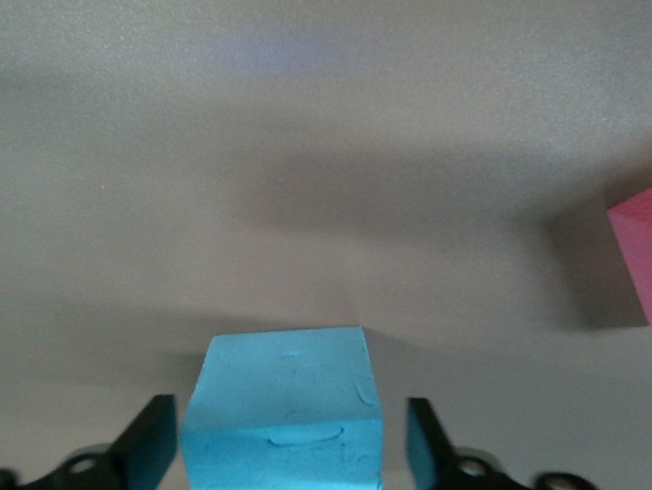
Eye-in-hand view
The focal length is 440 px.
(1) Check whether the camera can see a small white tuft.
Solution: No
